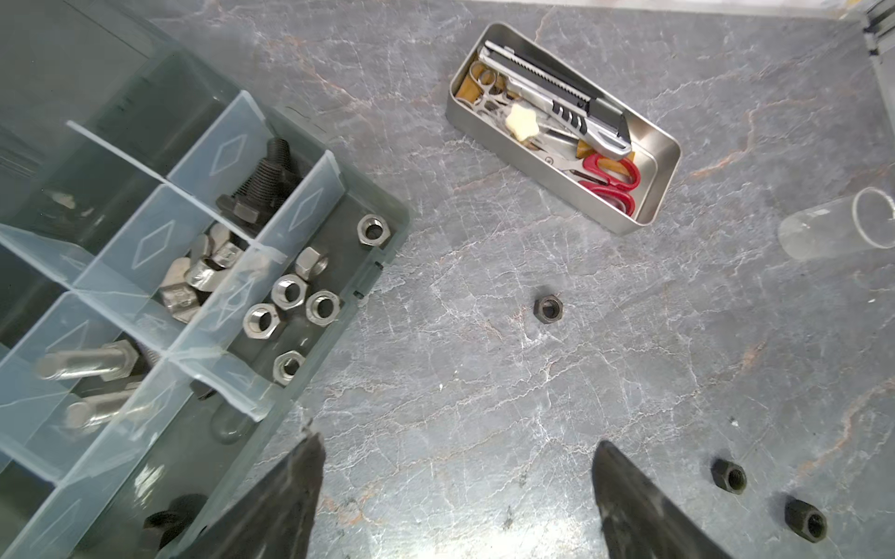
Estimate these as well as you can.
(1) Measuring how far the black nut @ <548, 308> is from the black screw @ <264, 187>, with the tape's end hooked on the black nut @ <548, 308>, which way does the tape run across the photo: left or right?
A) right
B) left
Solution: B) left
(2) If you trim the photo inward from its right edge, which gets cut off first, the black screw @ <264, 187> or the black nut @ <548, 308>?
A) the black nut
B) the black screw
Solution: A) the black nut
